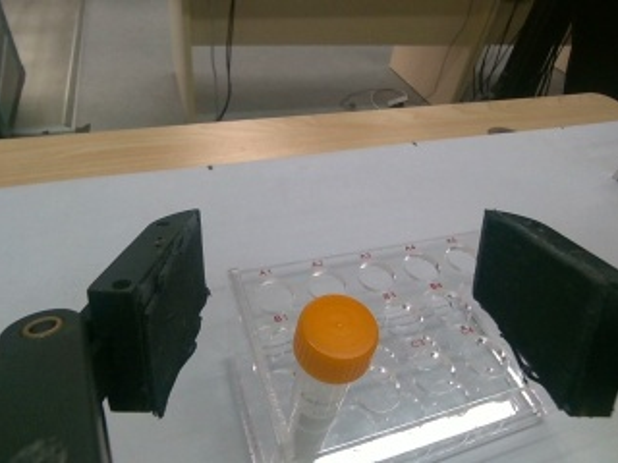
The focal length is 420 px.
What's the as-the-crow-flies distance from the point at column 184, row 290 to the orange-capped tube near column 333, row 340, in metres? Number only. 0.039
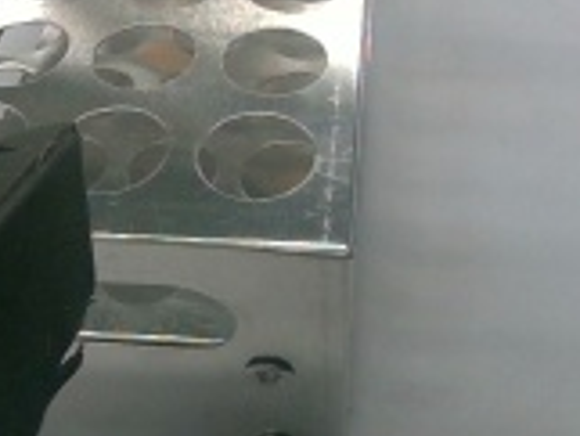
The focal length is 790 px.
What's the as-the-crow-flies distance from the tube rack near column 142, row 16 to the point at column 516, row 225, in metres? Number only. 0.113
